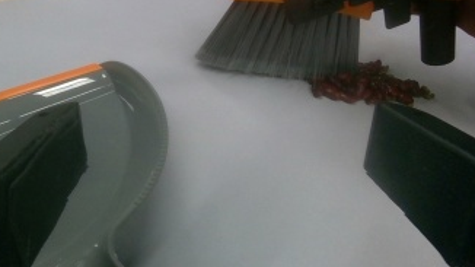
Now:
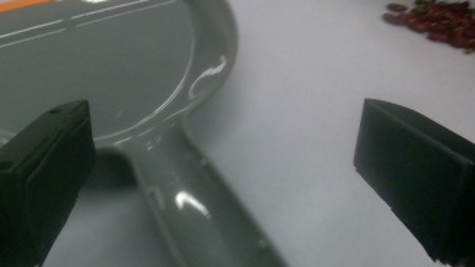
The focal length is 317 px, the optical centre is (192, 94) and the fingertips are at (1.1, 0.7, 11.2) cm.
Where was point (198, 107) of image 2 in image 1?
[131, 215]
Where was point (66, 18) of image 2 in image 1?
[14, 117]
